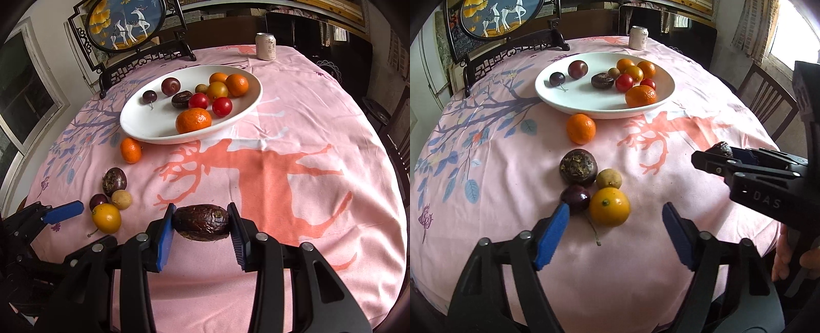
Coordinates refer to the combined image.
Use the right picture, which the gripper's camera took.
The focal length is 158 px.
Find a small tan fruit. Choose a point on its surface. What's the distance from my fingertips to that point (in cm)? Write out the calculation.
Where the fingertips would meet: at (615, 203), depth ≈ 13.1 cm
Small tan fruit: at (608, 178), depth ≈ 14.9 cm
Ahead = object depth - fingertip depth = 14.9 - 13.1 = 1.8 cm
Right of the fingertips ≈ -0.6 cm
Down from the fingertips ≈ -1.9 cm
Distance = √(ahead² + right² + down²) = √(1.8² + (-0.6)² + (-1.9)²) = 2.7 cm
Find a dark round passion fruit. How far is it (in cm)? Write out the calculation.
Pixel: (578, 166)
Opposite edges: (559, 165), (598, 169)
Apparent size = √((598 - 559)² + (169 - 165)²) = 39 px
Actual size ≈ 4.1 cm
Depth = focal length × actual size / apparent size = 158 × 4.1 / 39 = 16.6 cm
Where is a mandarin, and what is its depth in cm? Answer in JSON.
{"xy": [581, 129], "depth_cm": 17.5}
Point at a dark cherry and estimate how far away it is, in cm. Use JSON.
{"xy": [575, 197], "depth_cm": 13.5}
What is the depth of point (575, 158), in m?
0.156
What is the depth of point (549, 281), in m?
0.103
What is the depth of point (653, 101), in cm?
20.3
